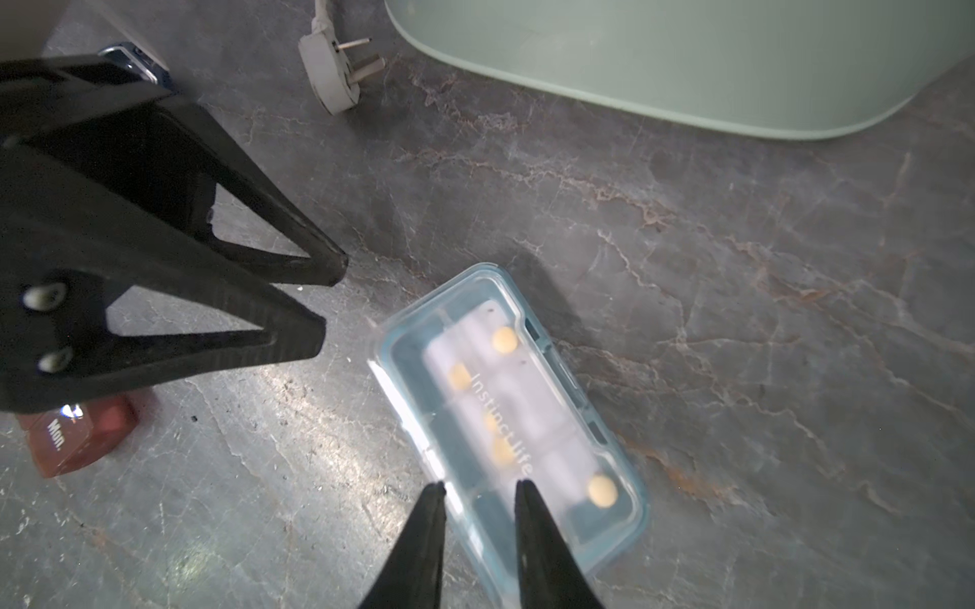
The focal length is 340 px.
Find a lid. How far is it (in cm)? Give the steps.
Position in the image: (499, 417)
Endpoints: (429, 476), (582, 391)
Span in pixels = √((582 − 429)² + (476 − 391)²) = 175 px
Physical span ≈ 7.7 cm
Depth = focal length × physical span / span in pixels = 340 × 7.7 / 175 = 15.0 cm
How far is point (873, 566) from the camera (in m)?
0.128
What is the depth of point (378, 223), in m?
0.180
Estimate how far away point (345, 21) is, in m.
0.196
